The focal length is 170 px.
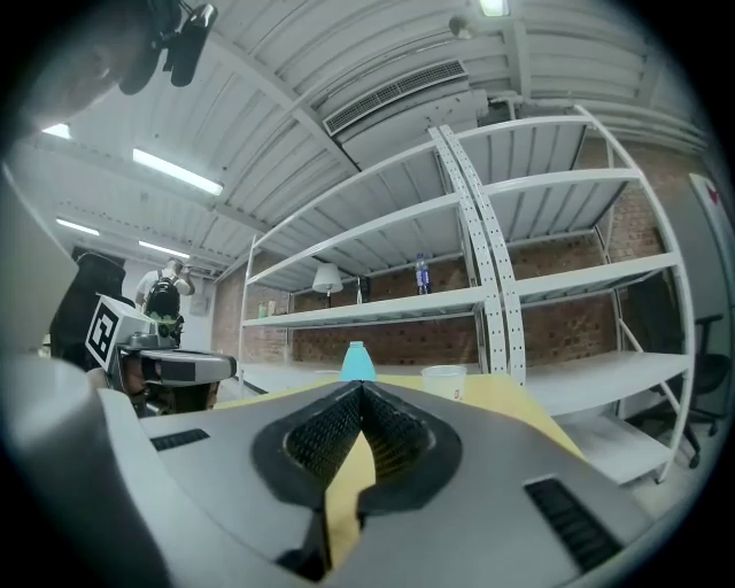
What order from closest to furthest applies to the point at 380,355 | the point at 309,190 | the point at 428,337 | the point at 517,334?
the point at 517,334 → the point at 428,337 → the point at 380,355 → the point at 309,190

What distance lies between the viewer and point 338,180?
6.756 ft

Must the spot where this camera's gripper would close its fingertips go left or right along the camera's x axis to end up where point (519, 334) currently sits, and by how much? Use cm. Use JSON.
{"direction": "right", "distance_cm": 51.2}

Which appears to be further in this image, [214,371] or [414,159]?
[414,159]

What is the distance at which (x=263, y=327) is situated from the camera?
2438mm

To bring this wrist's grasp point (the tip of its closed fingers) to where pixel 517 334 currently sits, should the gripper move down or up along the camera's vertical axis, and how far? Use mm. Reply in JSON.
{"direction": "down", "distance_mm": 76}

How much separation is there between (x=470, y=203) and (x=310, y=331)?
5.952 feet

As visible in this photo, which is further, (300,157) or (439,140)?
(300,157)

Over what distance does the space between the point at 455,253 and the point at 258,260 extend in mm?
3251

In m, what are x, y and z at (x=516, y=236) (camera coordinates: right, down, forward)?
(0.992, -0.381, 0.876)

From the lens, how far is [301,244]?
68.11 inches

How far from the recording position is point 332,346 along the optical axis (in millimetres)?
1662

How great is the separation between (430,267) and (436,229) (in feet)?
1.44

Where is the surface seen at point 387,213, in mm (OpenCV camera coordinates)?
(202, -674, 1343)

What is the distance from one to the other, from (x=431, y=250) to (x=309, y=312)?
2.952 ft

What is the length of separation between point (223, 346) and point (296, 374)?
151.86 inches

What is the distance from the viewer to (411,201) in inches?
47.74

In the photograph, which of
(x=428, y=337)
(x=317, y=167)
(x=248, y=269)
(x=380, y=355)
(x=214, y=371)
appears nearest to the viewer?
(x=214, y=371)

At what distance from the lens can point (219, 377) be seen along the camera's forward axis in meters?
0.14

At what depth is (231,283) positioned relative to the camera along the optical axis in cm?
375.0

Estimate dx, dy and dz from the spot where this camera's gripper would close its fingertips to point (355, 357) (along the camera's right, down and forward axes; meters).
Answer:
(-0.007, 0.065, 0.207)

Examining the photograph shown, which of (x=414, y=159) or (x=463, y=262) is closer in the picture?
(x=414, y=159)

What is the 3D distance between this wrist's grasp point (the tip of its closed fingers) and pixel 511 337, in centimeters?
60.4

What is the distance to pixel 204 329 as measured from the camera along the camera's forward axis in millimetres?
4117

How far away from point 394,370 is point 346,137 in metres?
2.04

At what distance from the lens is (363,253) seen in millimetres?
1174

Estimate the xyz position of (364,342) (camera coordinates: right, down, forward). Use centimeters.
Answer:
(1.4, 41.8, 147.5)
